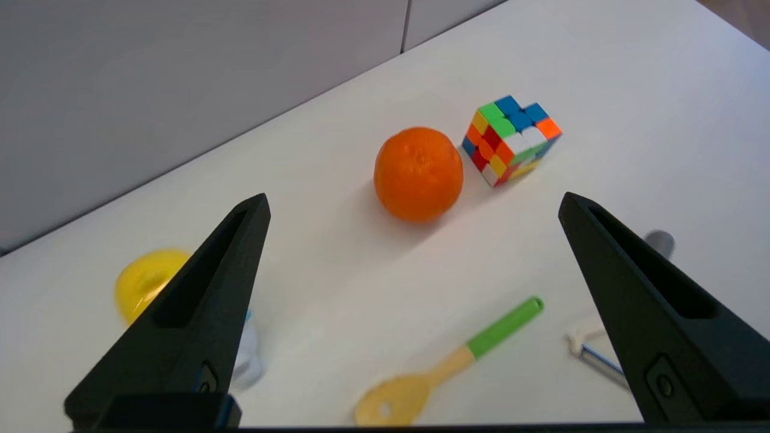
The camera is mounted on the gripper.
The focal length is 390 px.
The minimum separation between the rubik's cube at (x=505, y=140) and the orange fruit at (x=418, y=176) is 4.5cm.
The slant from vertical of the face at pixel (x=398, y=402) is 83 deg.
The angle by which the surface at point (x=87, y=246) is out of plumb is 90 deg.
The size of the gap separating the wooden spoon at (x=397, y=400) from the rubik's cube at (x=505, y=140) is 10.7cm.
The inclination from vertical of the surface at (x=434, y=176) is 46 deg.
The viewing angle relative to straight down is 25 deg.
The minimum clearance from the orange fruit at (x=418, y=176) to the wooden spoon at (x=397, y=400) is 9.3cm.
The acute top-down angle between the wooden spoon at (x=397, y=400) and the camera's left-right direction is 28 deg.
